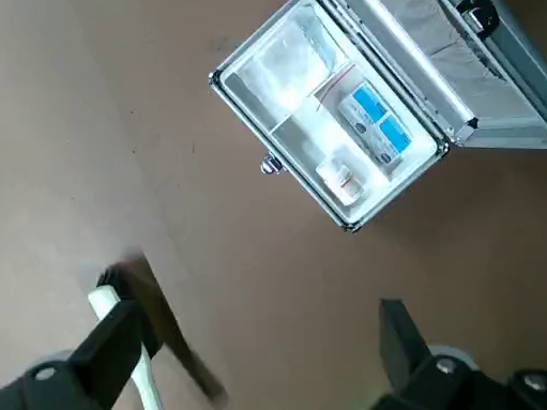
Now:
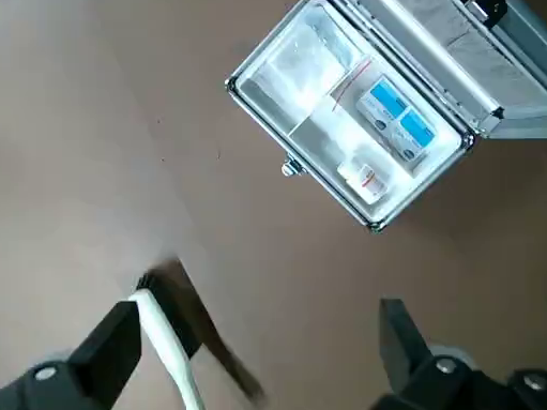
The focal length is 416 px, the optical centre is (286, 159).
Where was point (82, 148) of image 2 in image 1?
[46, 135]
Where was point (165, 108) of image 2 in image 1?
[139, 98]
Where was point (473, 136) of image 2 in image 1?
[448, 144]
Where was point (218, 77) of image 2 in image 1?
[198, 70]
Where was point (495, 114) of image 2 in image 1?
[469, 123]
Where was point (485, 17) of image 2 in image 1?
[480, 28]
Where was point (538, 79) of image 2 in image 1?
[523, 91]
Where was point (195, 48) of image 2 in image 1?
[175, 39]
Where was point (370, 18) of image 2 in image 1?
[359, 23]
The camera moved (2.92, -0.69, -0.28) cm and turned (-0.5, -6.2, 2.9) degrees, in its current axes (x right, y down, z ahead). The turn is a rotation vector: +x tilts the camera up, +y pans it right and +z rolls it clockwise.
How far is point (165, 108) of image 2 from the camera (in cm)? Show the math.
Match in image 1: (139, 98)
Lens distortion: small
Without the rotation = (139, 98) rotated by (0.5, 6.2, -2.9) degrees = (185, 102)
Disparity in x = 185 - 165 = 20 px
Pixels from centre = 185 - 286 = -101 px
Depth = (focal length * move right - pixels from centre * move ahead) / disparity = (416 * 2.92 - (-101) * (-0.28)) / 20 = (1214.72 - 28.28) / 20 = 1186.44 / 20 = 59.3 cm
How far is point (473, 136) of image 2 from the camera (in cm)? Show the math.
Match in image 1: (448, 144)
Lens distortion: small
Without the rotation = (448, 144) rotated by (0.5, 6.2, -2.9) degrees = (501, 130)
Disparity in x = 501 - 473 = 28 px
Pixels from centre = 501 - 286 = 215 px
Depth = (focal length * move right - pixels from centre * move ahead) / disparity = (416 * 2.92 - 215 * (-0.28)) / 28 = (1214.72 - (-60.2)) / 28 = 1274.92 / 28 = 45.5 cm
